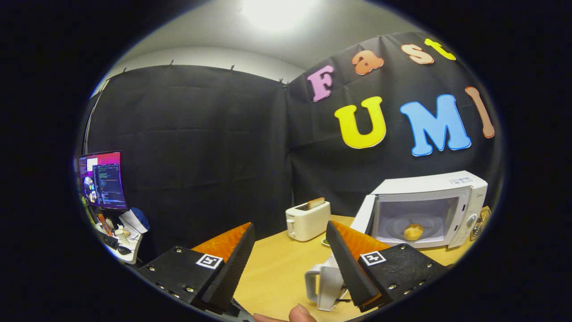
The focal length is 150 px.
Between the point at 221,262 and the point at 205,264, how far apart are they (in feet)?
0.038

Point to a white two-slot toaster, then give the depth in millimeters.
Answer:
(307, 219), 543 millimeters

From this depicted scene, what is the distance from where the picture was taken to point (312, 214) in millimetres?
561

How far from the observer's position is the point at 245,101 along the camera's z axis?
0.934 m

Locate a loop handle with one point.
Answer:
(310, 286)

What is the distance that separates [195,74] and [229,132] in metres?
0.638

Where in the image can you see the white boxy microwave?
[429,208]

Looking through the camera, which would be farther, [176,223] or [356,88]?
[356,88]

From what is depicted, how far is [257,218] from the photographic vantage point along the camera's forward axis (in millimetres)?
901

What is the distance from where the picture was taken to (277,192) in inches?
39.92

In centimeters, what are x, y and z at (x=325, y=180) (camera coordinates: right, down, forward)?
(23.2, 10.1, 92.0)

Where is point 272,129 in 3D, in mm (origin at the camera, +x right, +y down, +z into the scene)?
(-128, -318, 1051)

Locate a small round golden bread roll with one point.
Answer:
[413,231]

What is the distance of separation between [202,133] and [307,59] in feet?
6.991

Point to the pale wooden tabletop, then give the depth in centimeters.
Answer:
(277, 269), 37.5 centimeters

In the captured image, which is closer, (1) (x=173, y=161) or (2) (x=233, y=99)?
(1) (x=173, y=161)

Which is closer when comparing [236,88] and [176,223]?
[176,223]

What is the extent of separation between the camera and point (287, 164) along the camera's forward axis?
1090 millimetres

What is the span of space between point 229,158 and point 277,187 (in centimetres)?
40.5

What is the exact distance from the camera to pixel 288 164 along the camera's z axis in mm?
1093

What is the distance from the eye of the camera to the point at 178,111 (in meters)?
0.650

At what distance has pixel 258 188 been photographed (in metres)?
0.937
